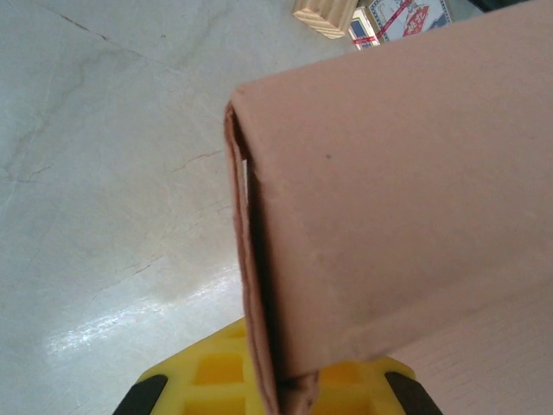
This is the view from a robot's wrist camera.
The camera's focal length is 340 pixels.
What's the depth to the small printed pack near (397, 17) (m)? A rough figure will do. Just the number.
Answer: 0.19
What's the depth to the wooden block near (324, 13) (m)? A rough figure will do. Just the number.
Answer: 0.17
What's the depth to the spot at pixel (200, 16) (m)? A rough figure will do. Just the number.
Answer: 0.16
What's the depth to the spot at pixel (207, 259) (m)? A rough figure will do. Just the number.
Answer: 0.20
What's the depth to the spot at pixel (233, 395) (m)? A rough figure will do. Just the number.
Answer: 0.06
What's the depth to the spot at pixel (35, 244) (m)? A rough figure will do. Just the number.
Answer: 0.15
